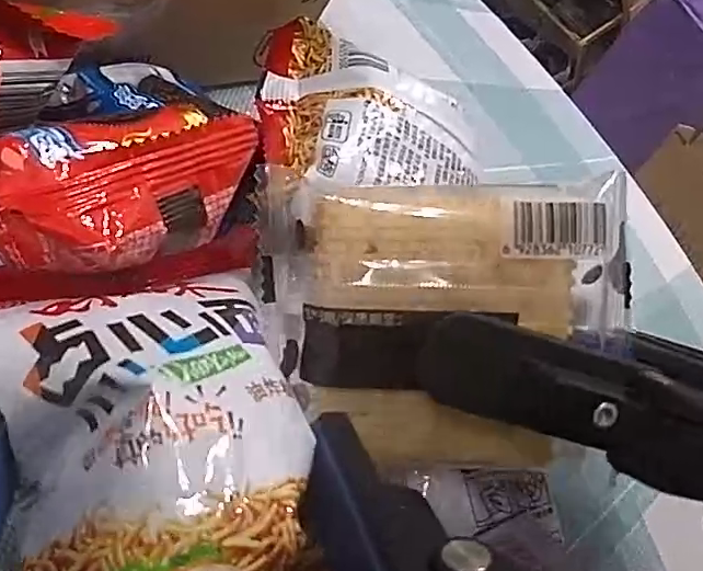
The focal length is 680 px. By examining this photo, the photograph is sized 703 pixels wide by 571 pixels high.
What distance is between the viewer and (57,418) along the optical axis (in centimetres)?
10.3

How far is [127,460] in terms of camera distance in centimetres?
9.8

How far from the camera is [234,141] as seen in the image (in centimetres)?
16.1

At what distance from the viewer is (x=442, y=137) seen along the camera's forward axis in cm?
22.0

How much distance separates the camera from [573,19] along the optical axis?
1.656 m

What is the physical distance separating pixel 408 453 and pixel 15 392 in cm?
8.0

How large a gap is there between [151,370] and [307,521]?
3.6 cm

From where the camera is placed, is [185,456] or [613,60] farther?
[613,60]

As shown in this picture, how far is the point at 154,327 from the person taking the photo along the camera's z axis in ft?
0.370

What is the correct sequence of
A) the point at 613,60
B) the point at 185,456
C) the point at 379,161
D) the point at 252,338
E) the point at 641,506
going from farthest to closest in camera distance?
the point at 613,60, the point at 641,506, the point at 379,161, the point at 252,338, the point at 185,456

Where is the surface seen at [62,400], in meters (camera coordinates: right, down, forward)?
(-0.047, 0.020, 0.103)

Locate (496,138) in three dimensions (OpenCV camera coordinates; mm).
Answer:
(87, -82, 380)

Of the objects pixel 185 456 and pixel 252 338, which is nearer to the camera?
pixel 185 456

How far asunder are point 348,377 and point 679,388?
0.068m

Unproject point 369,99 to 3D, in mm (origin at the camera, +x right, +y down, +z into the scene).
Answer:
(7, -58, 209)

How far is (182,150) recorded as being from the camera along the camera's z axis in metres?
0.147

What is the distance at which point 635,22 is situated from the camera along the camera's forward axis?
5.000ft

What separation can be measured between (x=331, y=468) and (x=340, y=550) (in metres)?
0.014

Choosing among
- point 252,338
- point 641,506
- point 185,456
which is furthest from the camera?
point 641,506

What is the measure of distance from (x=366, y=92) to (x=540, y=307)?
3.90 inches

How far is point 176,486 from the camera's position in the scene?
97 mm

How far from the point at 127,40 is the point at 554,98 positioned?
1.185 feet

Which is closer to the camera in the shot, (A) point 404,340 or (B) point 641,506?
(A) point 404,340
